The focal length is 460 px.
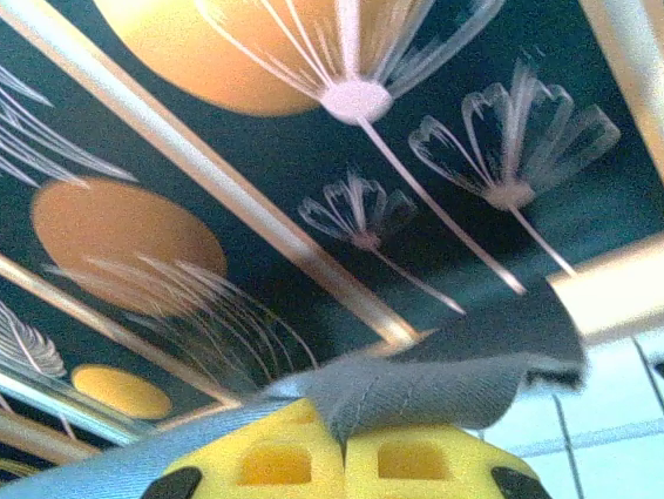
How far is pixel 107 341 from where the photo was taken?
2.300 feet

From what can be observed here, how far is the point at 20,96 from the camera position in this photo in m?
0.417

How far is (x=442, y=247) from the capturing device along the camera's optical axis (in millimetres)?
488

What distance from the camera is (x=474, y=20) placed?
329mm

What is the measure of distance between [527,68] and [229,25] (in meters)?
0.230

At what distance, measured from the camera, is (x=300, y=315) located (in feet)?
1.967

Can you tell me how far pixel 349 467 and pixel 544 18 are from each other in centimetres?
35.6

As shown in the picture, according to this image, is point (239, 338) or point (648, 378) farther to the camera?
point (239, 338)

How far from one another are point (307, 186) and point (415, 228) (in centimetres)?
11.8

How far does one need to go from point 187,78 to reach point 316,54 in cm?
11.2

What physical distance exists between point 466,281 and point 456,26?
0.912ft

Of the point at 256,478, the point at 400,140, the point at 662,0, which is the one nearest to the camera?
the point at 256,478

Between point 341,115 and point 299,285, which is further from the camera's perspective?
point 299,285

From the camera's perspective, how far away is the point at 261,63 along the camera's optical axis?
37.0 centimetres

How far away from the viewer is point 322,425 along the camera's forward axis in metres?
0.076

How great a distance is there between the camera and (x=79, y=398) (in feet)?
2.747

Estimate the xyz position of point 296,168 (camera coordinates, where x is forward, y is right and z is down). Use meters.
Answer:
(0.439, -0.034, -0.077)

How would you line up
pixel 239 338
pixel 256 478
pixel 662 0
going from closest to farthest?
pixel 256 478, pixel 662 0, pixel 239 338

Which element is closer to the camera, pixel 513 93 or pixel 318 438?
pixel 318 438

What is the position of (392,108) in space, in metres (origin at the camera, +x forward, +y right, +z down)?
(0.385, 0.050, -0.117)

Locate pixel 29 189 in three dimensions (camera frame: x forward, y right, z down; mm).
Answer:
(497, -327, -65)

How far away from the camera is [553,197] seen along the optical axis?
0.428 meters

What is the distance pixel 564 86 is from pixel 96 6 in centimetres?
36.6
